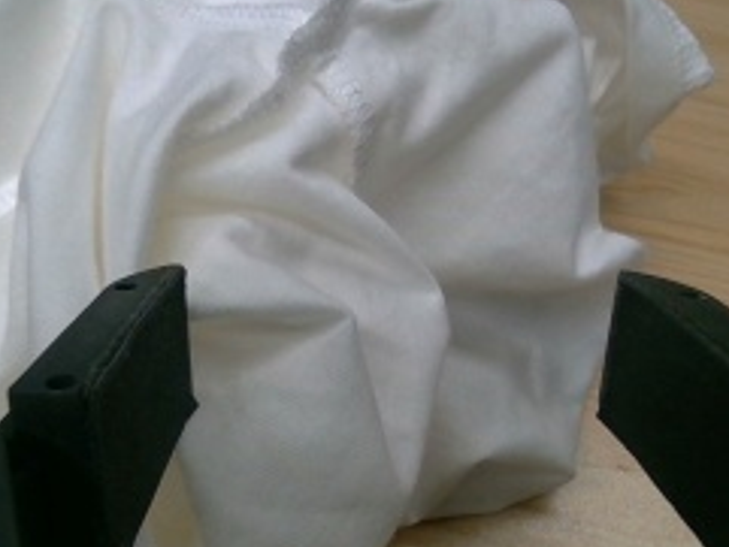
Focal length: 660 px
Seen from the camera, pixel 703,7 lies at a depth of 30.4 centimeters.
Measured from the camera, pixel 630,200 is 23.0 centimeters away.
Between pixel 373,80 and pixel 337,491, the more distant from the lens is pixel 373,80.
